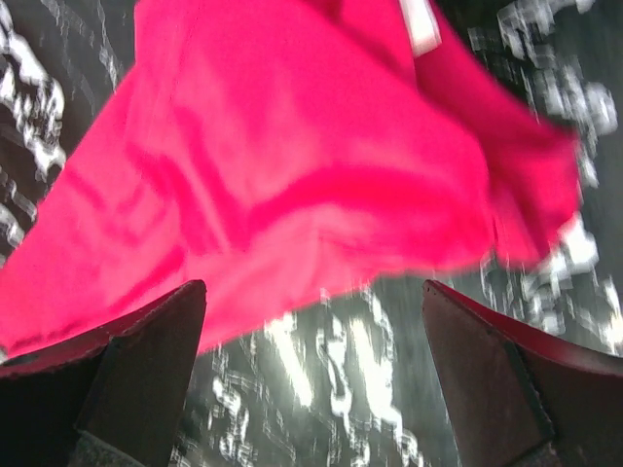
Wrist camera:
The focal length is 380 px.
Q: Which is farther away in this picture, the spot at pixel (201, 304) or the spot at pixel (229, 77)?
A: the spot at pixel (229, 77)
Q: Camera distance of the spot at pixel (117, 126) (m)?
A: 0.253 metres
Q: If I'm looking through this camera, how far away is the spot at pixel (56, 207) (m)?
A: 0.309 metres
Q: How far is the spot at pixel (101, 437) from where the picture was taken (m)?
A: 0.079 metres
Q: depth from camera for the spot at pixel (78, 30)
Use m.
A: 0.227 metres
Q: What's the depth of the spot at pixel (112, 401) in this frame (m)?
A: 0.082 metres
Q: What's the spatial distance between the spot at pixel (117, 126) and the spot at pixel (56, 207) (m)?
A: 0.109 metres
